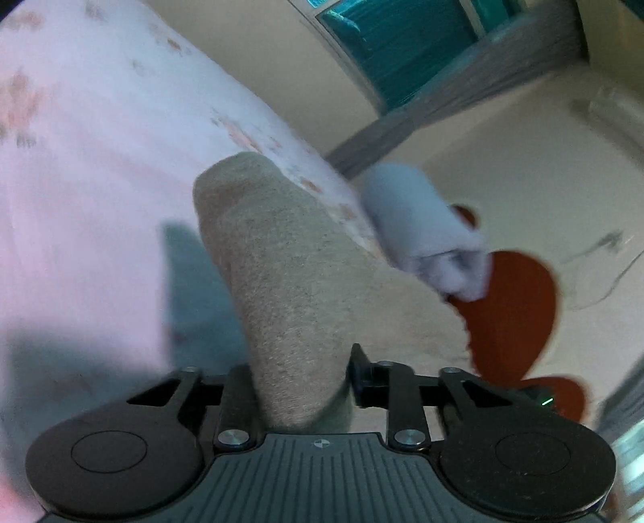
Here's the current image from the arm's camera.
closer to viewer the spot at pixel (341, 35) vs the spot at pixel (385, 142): the spot at pixel (341, 35)
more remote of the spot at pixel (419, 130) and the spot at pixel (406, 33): the spot at pixel (419, 130)
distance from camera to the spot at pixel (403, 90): 153 centimetres
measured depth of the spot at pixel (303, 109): 143 centimetres
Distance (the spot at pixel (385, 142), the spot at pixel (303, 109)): 51 centimetres
